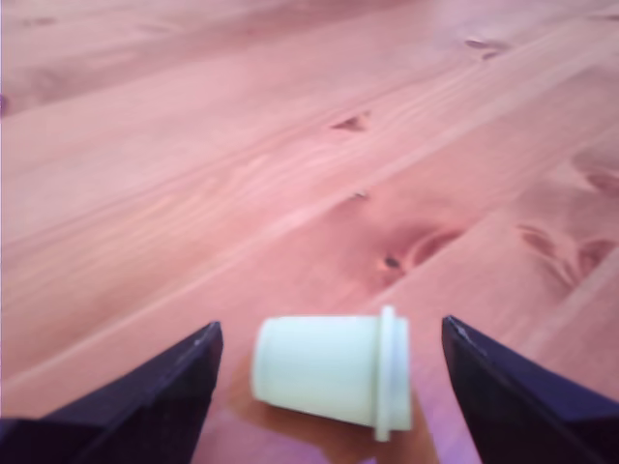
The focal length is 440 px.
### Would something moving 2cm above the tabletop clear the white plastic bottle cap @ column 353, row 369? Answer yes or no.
no

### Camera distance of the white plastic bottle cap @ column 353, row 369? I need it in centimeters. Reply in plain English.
Its depth is about 11.6cm.

